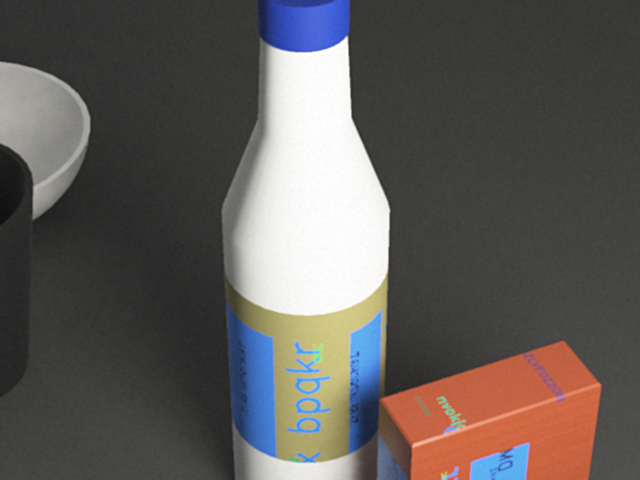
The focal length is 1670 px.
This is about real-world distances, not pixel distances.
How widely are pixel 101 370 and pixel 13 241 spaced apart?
90mm

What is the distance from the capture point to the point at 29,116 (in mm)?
851

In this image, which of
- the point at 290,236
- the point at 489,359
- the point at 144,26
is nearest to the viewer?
the point at 290,236

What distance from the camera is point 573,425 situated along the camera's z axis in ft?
1.97

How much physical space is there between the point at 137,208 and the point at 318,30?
30.9 centimetres

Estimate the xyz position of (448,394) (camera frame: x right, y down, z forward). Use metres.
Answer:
(0.045, 0.055, 0.590)

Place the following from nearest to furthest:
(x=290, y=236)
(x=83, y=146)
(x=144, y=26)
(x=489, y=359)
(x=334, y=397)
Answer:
1. (x=290, y=236)
2. (x=334, y=397)
3. (x=489, y=359)
4. (x=83, y=146)
5. (x=144, y=26)

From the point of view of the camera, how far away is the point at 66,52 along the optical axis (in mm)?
937

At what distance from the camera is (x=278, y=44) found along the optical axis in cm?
53.9

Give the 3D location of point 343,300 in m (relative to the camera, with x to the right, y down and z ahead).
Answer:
(0.008, 0.021, 0.589)

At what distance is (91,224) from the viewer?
816 millimetres

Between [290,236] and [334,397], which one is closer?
[290,236]

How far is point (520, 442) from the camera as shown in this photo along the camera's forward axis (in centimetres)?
59.4

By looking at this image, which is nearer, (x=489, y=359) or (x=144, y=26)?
(x=489, y=359)

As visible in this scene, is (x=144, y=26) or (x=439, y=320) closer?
(x=439, y=320)

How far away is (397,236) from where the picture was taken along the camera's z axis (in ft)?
2.65

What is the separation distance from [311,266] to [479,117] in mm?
332

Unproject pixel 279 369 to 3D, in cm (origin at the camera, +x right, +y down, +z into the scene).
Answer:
(-1.5, 4.7, 60.7)

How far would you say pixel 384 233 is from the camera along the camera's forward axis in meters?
0.59

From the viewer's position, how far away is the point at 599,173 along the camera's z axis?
847 millimetres

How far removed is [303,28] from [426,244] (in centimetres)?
28.4

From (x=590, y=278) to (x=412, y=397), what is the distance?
0.22m

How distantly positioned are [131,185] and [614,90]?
0.27 m
